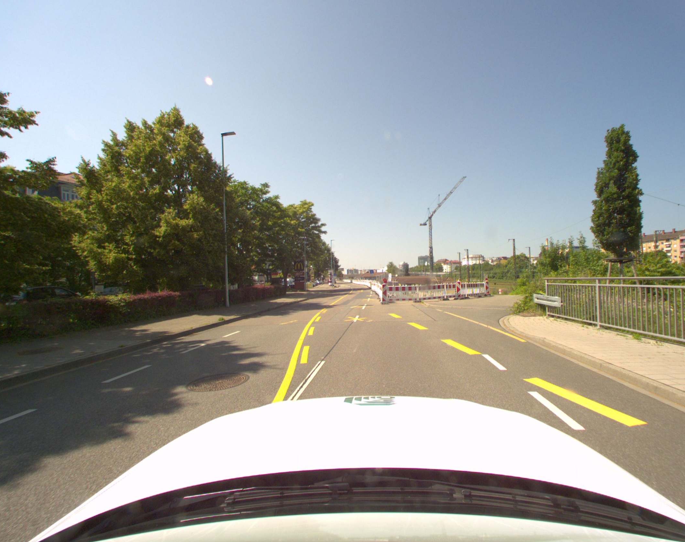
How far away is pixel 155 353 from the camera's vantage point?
24.7 feet

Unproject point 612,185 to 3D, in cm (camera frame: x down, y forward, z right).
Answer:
(-267, 933, 854)

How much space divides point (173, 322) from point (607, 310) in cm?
1397

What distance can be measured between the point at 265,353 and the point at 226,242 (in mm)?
13609

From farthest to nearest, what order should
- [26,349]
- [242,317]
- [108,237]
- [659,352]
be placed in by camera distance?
[108,237], [242,317], [26,349], [659,352]

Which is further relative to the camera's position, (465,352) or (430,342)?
(430,342)

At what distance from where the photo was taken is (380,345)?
6.98 meters

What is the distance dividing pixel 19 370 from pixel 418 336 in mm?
7930

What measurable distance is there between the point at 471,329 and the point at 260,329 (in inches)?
260

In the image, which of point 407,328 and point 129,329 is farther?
point 129,329

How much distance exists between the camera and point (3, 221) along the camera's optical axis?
846cm

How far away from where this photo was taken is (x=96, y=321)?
10.7 m

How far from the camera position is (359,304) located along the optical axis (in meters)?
19.1

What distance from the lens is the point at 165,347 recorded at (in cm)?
833

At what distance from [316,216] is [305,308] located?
3424 centimetres

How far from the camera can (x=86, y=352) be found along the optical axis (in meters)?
7.27

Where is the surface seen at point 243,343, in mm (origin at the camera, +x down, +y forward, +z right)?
(1800, 7991, -2431)

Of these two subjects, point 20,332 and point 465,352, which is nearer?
point 465,352

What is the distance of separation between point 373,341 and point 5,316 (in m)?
8.93

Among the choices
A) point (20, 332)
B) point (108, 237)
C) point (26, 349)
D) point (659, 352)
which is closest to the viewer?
point (659, 352)

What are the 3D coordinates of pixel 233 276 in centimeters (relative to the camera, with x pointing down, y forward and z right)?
(43, 2160, -723)

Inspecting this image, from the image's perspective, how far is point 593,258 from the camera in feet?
65.4

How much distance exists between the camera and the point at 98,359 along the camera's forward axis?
23.1 ft
